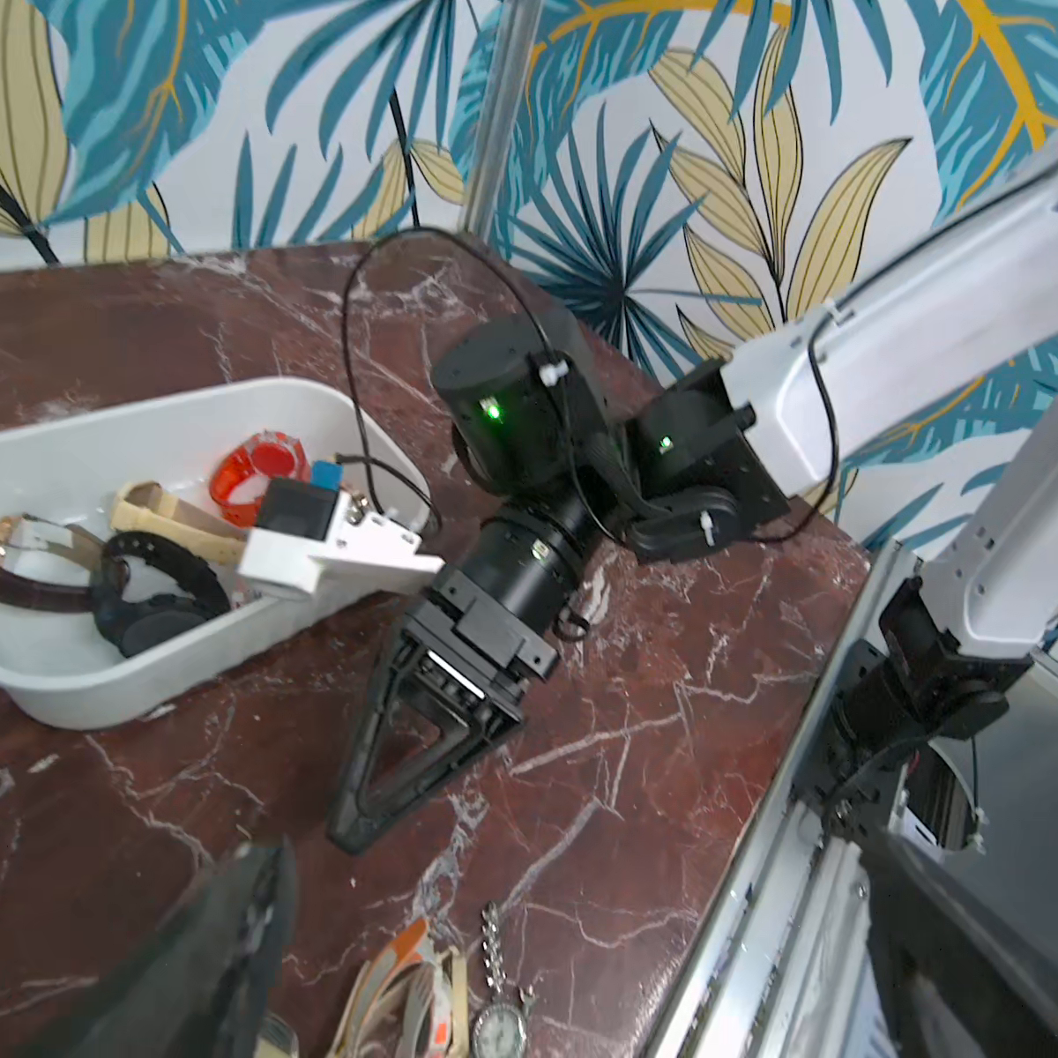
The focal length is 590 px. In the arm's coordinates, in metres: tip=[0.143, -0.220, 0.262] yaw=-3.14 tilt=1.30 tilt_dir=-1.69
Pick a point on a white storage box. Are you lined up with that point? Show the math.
White storage box: pixel (99, 677)
Going straight down, the gripper lands: below the picture
Error right in the picture ≈ -0.149 m
Error up in the picture ≈ 0.113 m
Picture right, in the arm's axes = (cos(yaw), sin(yaw)) = (cos(-3.14), sin(-3.14)) = (-1.000, -0.002)
Picture up, in the arm's axes = (-sin(yaw), cos(yaw)) = (0.002, -1.000)
Move = error right × picture right + error up × picture up = -0.149 × (-1.000, -0.002) + 0.113 × (0.002, -1.000) = (0.149, -0.113) m
Goal = tip + move = (0.143, -0.220) + (0.149, -0.113) = (0.292, -0.333) m
Distance to move = √(0.149² + (-0.113)²) = 0.187 m
Lined up (within 0.02 m)? 0.187 ≥ 0.02, so no
